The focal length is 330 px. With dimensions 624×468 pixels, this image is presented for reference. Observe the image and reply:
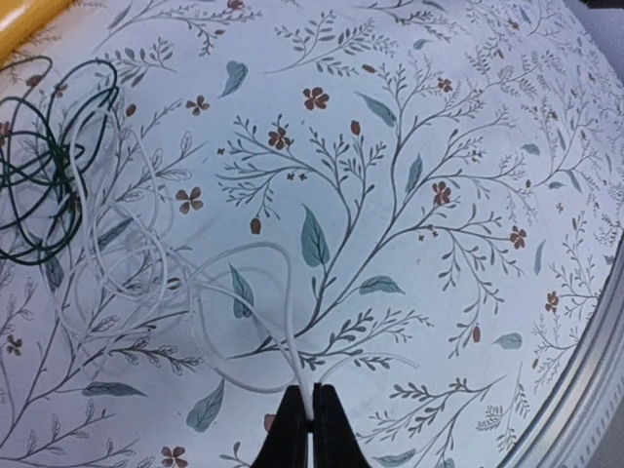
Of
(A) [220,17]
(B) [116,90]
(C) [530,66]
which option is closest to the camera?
(B) [116,90]

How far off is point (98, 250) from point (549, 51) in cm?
46.4

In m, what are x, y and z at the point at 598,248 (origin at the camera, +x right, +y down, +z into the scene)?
(0.277, 0.018, 0.234)

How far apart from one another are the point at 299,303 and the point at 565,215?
0.778ft

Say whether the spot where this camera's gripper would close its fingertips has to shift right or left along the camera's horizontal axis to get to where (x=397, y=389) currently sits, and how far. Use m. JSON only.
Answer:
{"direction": "right", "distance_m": 0.048}

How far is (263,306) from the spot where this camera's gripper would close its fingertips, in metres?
0.069

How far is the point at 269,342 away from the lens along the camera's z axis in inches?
6.09

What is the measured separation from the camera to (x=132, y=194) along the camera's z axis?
15.2 centimetres

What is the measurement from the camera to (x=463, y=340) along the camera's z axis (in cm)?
18.0

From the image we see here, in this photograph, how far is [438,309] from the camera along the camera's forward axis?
17.9 cm

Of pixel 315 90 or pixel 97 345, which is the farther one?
pixel 315 90

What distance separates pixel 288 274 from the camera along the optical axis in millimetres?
163

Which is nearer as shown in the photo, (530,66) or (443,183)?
(443,183)

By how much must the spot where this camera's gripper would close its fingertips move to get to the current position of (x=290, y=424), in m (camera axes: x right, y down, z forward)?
(-0.005, -0.006, -0.024)

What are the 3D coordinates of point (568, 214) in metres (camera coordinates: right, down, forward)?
(0.226, -0.013, 0.228)

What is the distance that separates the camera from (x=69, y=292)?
0.135m

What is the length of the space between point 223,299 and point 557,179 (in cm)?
27.9

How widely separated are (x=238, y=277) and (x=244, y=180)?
0.049m

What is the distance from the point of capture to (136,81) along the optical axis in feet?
0.531

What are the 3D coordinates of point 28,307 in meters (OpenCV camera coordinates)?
(-0.145, 0.040, 0.127)

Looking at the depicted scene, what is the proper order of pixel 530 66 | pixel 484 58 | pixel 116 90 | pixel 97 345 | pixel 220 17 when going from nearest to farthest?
pixel 97 345, pixel 116 90, pixel 220 17, pixel 484 58, pixel 530 66

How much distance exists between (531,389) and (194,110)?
0.959ft

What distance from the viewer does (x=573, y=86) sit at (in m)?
0.279

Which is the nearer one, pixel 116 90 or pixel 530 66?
pixel 116 90

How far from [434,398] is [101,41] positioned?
30.1cm

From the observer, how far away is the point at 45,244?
13.5 cm

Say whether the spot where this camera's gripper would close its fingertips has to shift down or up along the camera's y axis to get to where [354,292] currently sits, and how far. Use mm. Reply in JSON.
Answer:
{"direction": "up", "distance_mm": 19}
